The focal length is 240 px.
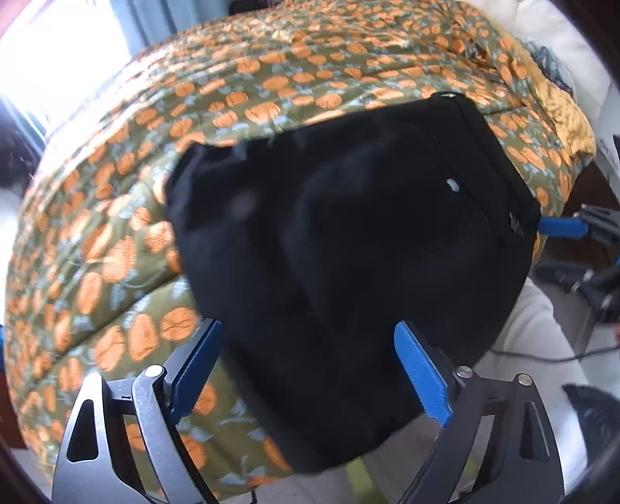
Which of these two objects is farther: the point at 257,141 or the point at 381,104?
the point at 381,104

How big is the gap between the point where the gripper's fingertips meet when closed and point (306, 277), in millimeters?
23

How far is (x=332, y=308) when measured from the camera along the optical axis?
0.13 metres

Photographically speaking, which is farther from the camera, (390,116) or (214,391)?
(390,116)

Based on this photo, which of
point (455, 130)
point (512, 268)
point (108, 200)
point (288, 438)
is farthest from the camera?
point (108, 200)

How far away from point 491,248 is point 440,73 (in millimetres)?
431

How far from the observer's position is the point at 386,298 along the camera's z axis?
128mm

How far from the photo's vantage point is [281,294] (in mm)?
134

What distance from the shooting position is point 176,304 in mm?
163

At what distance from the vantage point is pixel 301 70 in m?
0.33

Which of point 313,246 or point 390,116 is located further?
point 390,116

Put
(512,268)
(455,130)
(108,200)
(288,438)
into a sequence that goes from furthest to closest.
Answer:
(108,200) > (455,130) > (512,268) > (288,438)

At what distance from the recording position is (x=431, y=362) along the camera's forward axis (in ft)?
0.24

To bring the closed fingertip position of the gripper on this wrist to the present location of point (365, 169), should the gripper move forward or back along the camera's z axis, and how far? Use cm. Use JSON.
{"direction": "forward", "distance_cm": 2.3}

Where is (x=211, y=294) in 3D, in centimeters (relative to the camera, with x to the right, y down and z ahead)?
(-5.9, 2.3, 13.9)

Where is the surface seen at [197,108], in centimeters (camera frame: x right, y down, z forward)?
(-17.3, -23.4, 29.5)

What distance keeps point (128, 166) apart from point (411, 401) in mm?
420

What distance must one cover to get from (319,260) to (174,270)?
0.13m

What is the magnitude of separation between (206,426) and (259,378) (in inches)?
2.56

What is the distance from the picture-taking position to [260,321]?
0.421 feet

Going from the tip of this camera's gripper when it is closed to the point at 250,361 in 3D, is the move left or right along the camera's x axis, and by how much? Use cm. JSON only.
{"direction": "left", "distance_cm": 3.1}

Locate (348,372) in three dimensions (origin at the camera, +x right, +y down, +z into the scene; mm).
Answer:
(22, 62, 116)

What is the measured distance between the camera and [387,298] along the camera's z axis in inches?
5.06

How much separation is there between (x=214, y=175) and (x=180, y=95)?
30.6cm

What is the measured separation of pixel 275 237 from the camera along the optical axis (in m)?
0.15

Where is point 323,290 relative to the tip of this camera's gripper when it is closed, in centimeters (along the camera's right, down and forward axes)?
(0.9, -1.6, 0.1)

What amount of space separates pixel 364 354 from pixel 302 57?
48.8cm
